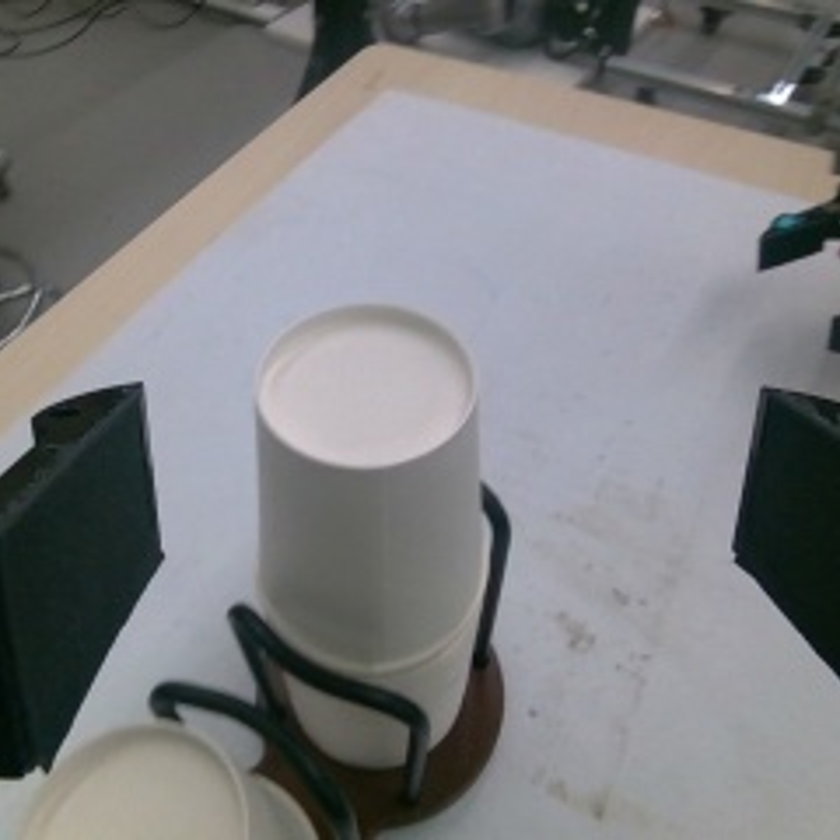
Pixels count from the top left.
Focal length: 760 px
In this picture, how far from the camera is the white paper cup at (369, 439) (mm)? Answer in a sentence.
The white paper cup at (369, 439) is at a depth of 176 millimetres.

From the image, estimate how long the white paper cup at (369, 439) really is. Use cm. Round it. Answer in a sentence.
Tip to tip, the white paper cup at (369, 439) measures about 10 centimetres.

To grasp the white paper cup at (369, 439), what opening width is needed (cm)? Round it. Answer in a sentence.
Width-wise, the white paper cup at (369, 439) comes in at 6 centimetres.

